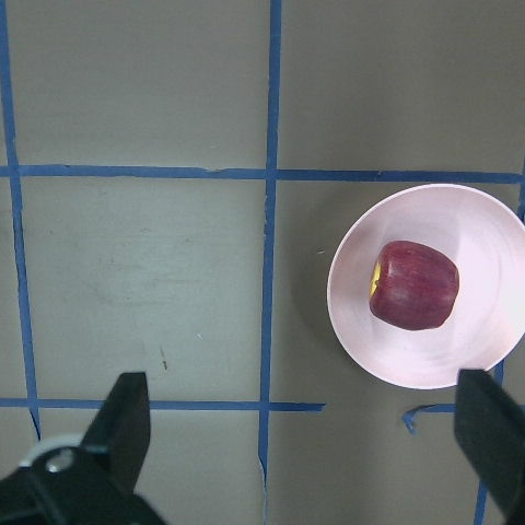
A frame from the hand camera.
Operator: Where would you grab the apple @ (413,289), its right or left side, to pull it in toward the middle of the image?
[A] right [B] left
Robot: B
Operator: If the camera swivels sideways, in which direction, left or right, does the bowl @ (459,221) get centred before it is lost?
[A] right [B] left
Robot: A
Operator: Would it be wrong to say the gripper is to the right of the apple @ (413,289) in the wrist camera image?
[A] no [B] yes
Robot: B
